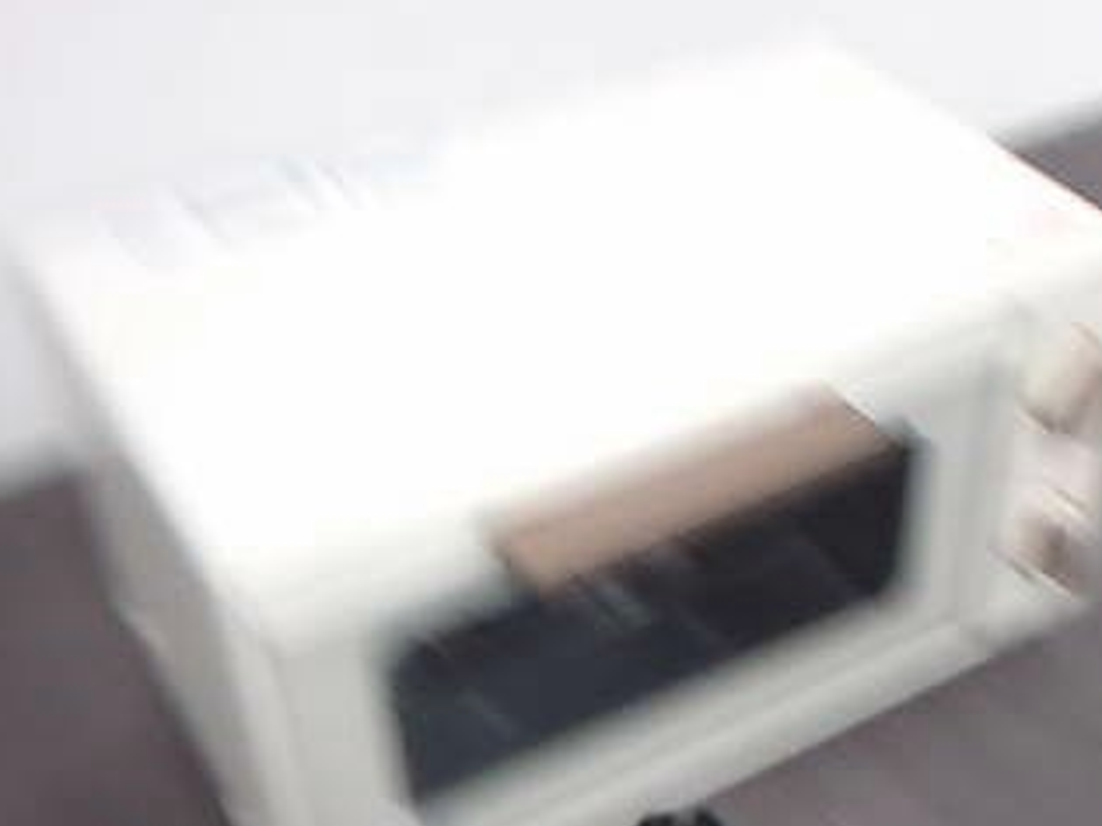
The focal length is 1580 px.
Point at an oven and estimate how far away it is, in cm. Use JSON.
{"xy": [582, 302], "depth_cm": 55.5}
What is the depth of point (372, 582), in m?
0.476
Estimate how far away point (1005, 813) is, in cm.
64.4
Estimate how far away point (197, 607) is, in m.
0.505
